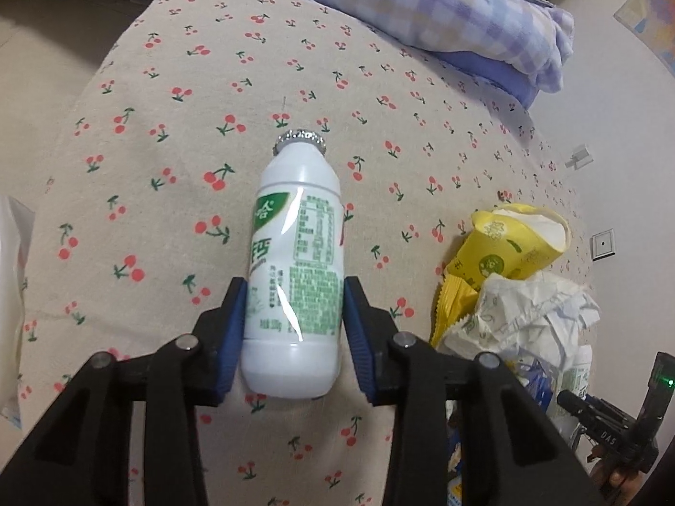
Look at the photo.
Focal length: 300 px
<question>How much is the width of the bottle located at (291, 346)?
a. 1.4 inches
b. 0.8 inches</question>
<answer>a.</answer>
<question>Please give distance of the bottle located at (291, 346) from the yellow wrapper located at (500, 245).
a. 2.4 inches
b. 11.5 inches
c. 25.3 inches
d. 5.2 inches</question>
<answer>d.</answer>
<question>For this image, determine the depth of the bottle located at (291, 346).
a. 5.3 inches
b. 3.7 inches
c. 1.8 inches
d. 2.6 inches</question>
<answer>b.</answer>
